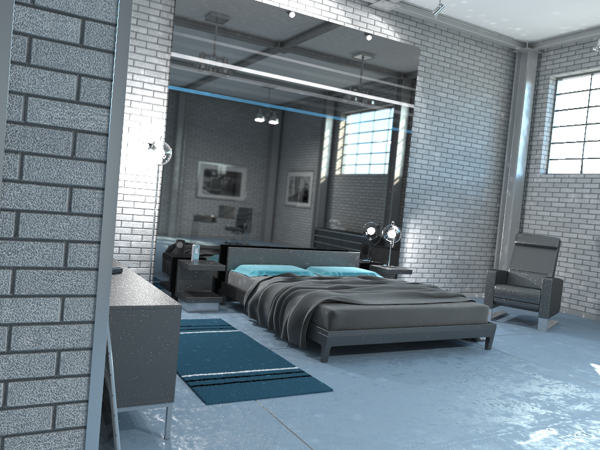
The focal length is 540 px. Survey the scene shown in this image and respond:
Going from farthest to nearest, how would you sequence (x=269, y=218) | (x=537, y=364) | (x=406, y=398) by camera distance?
(x=269, y=218) > (x=537, y=364) > (x=406, y=398)

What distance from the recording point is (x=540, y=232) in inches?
327

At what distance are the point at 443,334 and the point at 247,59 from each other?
371 cm

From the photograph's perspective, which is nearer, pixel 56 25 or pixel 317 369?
pixel 56 25

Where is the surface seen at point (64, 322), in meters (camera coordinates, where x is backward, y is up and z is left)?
(-1.43, -0.26, 0.62)

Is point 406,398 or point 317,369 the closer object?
point 406,398

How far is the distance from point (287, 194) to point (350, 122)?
4.25ft

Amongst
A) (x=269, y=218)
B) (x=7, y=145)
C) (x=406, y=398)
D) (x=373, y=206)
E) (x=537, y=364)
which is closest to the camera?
(x=7, y=145)

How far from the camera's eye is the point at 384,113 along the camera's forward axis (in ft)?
23.9

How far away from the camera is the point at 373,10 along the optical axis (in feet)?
23.7

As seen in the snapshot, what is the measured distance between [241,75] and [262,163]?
103 cm

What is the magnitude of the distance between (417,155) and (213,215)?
128 inches

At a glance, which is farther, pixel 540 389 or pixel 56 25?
pixel 540 389

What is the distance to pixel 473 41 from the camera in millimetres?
8154

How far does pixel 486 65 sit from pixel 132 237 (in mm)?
5839

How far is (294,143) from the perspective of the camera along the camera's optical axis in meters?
6.64

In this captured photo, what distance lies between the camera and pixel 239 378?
3.69m

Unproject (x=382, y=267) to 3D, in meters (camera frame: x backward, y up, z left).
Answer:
(-6.98, -0.55, -1.06)

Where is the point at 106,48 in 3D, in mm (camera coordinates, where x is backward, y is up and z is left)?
(-1421, 463, 506)

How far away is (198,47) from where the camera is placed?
5956 millimetres

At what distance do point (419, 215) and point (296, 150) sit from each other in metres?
2.31

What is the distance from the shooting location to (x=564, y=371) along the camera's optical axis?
4.69 m

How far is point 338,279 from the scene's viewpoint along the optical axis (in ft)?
18.5
